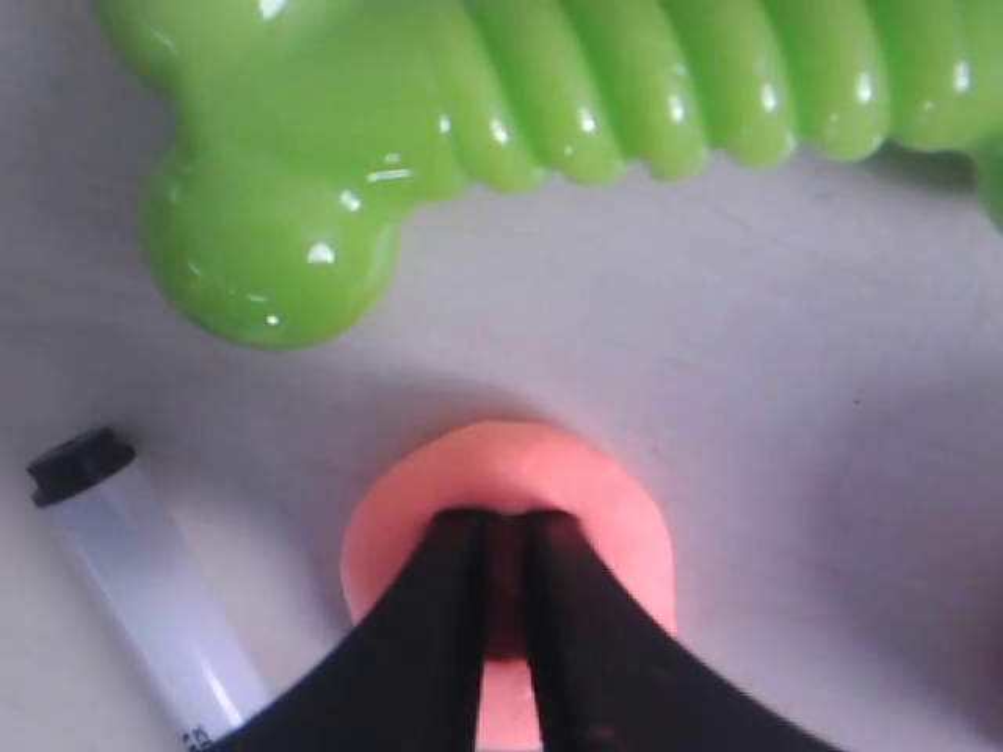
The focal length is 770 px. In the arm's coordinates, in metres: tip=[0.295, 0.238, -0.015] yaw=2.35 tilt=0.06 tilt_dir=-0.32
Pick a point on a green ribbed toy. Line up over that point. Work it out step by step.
Green ribbed toy: pixel (333, 116)
Where the gripper would land: (509, 562)
Error right in the picture ≈ -0.021 m
Error up in the picture ≈ 0.067 m
Picture right, in the arm's axes = (cos(yaw), sin(yaw)) = (cos(2.35), sin(2.35)) = (-0.703, 0.711)
Picture up, in the arm's axes = (-sin(yaw), cos(yaw)) = (-0.711, -0.703)
Move = error right × picture right + error up × picture up = -0.021 × (-0.703, 0.711) + 0.067 × (-0.711, -0.703) = (-0.033, -0.062) m
Target = tip + move = (0.295, 0.238) + (-0.033, -0.062) = (0.262, 0.176) m
Length of the move = √((-0.033)² + (-0.062)²) = 0.070 m
Lined up to begin with (within 0.02 m)? 0.070 ≥ 0.02, so no
